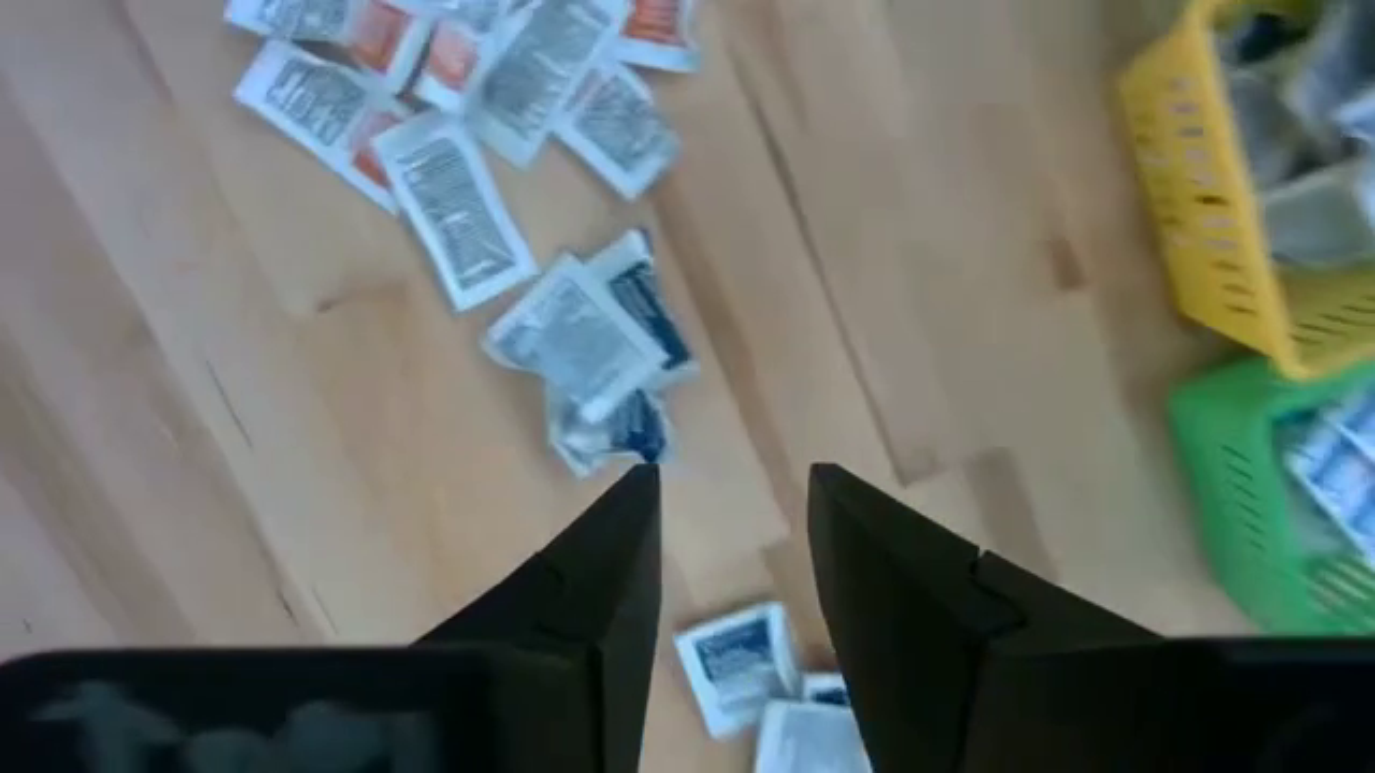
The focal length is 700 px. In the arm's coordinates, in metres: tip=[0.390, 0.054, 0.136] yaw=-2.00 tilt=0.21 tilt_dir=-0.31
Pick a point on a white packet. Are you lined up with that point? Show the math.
White packet: at (426, 149)
Spot straight below the gripper: (724, 379)
Offset right in the image ≈ -0.101 m
Offset up in the image ≈ 0.078 m
Image right, in the arm's axes = (cos(yaw), sin(yaw)) = (cos(-2.00), sin(-2.00)) = (-0.416, -0.909)
Image up, in the arm's axes = (-sin(yaw), cos(yaw)) = (0.909, -0.416)
Move = offset right × image right + offset up × image up = -0.101 × (-0.416, -0.909) + 0.078 × (0.909, -0.416) = (0.113, 0.059) m
Target = tip + move = (0.390, 0.054) + (0.113, 0.059) = (0.503, 0.113) m
Distance to move = √(0.113² + 0.059²) = 0.127 m
Lined up (within 0.02 m)? 0.127 ≥ 0.02, so no
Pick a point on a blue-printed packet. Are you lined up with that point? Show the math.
Blue-printed packet: at (737, 653)
Spot straight below the gripper: (724, 379)
Offset right in the image ≈ 0.006 m
Offset up in the image ≈ -0.106 m
Image right, in the arm's axes = (cos(yaw), sin(yaw)) = (cos(-2.00), sin(-2.00)) = (-0.416, -0.909)
Image up, in the arm's axes = (-sin(yaw), cos(yaw)) = (0.909, -0.416)
Move = offset right × image right + offset up × image up = 0.006 × (-0.416, -0.909) + (-0.106) × (0.909, -0.416) = (-0.099, 0.039) m
Target = tip + move = (0.390, 0.054) + (-0.099, 0.039) = (0.291, 0.093) m
Distance to move = √((-0.099)² + 0.039²) = 0.106 m
Lined up (within 0.02 m)? 0.106 ≥ 0.02, so no
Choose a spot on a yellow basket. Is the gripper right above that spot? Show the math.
Yellow basket: at (1214, 224)
Spot straight below the gripper: (724, 379)
Offset right in the image ≈ 0.144 m
Offset up in the image ≈ 0.051 m
Image right, in the arm's axes = (cos(yaw), sin(yaw)) = (cos(-2.00), sin(-2.00)) = (-0.416, -0.909)
Image up, in the arm's axes = (-sin(yaw), cos(yaw)) = (0.909, -0.416)
Move = offset right × image right + offset up × image up = 0.144 × (-0.416, -0.909) + 0.051 × (0.909, -0.416) = (-0.014, -0.152) m
Target = tip + move = (0.390, 0.054) + (-0.014, -0.152) = (0.376, -0.098) m
Distance to move = √((-0.014)² + (-0.152)²) = 0.153 m
Lined up (within 0.02 m)? 0.153 ≥ 0.02, so no
